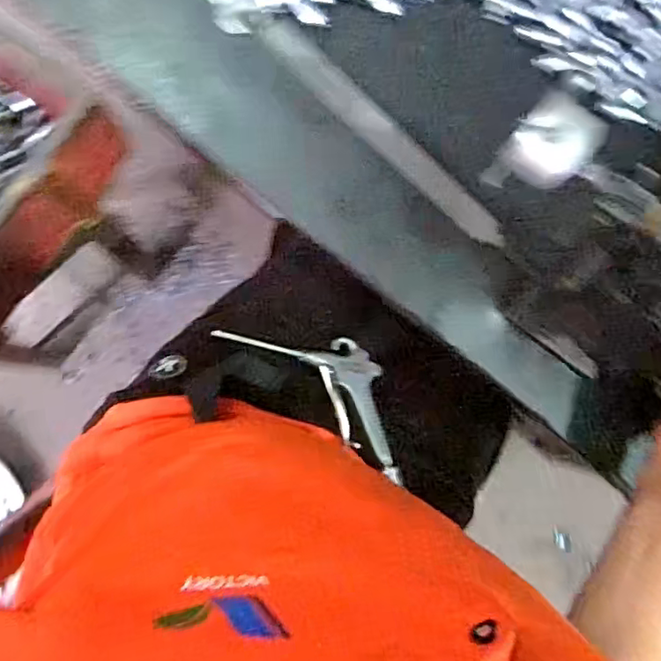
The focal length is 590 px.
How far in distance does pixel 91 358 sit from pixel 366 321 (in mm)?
604

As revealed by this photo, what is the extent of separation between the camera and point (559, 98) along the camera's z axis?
315mm

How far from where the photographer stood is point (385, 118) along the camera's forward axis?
0.483 metres

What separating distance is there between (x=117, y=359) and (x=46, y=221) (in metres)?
0.489

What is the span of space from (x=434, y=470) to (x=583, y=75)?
1.289ft

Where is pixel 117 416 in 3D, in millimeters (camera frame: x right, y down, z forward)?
(-190, 76, 530)

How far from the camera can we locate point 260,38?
474 mm

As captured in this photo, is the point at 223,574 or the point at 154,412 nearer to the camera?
the point at 223,574

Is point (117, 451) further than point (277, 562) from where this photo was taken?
Yes

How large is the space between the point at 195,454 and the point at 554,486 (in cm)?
88.7

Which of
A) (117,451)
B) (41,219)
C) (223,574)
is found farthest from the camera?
(41,219)

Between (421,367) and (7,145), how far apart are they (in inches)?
19.04

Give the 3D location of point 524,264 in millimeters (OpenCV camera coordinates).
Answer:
(162, -55, 495)

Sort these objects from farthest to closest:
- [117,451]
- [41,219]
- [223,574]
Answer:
1. [41,219]
2. [117,451]
3. [223,574]

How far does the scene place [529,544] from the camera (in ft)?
3.753

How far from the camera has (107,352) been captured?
1017 mm

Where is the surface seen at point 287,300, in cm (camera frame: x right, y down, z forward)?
(-4.4, -3.2, 60.7)

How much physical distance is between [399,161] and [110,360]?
715 millimetres

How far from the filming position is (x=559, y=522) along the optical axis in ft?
3.655

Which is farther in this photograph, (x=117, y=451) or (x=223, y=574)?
(x=117, y=451)

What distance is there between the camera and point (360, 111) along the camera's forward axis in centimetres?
47.9

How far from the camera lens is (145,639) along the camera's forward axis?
0.201m

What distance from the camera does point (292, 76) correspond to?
47.5 cm
